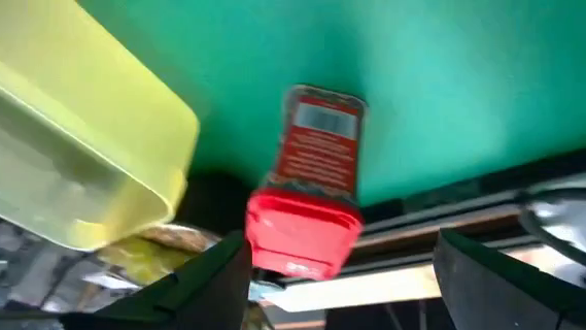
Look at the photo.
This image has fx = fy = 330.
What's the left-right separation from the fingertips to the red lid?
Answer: left: 0.5 inches
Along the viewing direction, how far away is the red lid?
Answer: 5.5 inches
